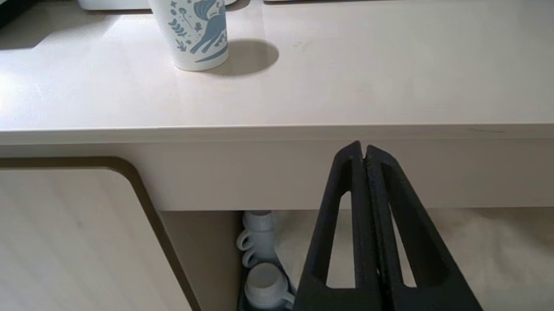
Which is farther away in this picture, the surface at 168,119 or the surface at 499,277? the surface at 499,277
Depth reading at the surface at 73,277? 49.9cm
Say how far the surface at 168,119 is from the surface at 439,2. 34.6cm
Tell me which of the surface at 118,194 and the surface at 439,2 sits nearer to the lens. the surface at 118,194
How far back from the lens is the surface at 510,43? 40.7cm
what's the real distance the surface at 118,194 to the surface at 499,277 53.6cm
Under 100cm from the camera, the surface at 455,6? yes
